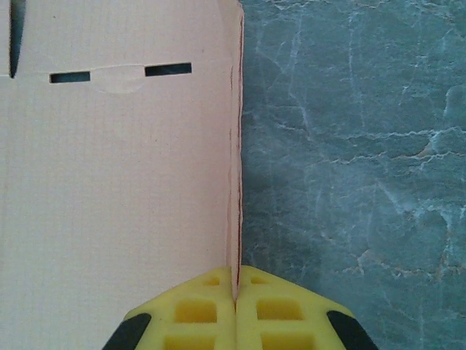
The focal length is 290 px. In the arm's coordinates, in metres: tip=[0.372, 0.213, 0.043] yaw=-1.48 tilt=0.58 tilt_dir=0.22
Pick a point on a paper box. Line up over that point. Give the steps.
Paper box: at (120, 173)
Spot straight below the gripper: (241, 265)
Error right in the image ≈ -0.052 m
Error up in the image ≈ 0.038 m
Image right, in the arm's axes = (cos(yaw), sin(yaw)) = (cos(-1.48), sin(-1.48)) = (0.091, -0.996)
Image up, in the arm's axes = (-sin(yaw), cos(yaw)) = (0.996, 0.091)
Move = error right · image right + error up · image up = -0.052 · (0.091, -0.996) + 0.038 · (0.996, 0.091) = (0.033, 0.055) m
New position = tip + move = (0.372, 0.213) + (0.033, 0.055) = (0.405, 0.268) m
Length of the move = √(0.033² + 0.055²) = 0.064 m
Lined up before moving (within 0.02 m)? 0.064 ≥ 0.02, so no
